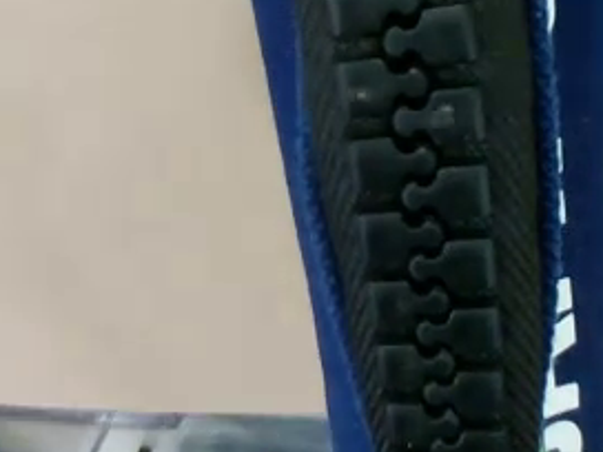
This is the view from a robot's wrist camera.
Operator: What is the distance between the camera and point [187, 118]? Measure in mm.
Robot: 387 mm
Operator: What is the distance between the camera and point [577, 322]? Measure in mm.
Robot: 156 mm
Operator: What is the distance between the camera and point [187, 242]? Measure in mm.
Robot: 422 mm
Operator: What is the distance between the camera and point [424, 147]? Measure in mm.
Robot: 68 mm
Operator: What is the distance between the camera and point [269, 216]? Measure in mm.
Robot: 408 mm
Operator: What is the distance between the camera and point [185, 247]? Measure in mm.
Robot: 424 mm
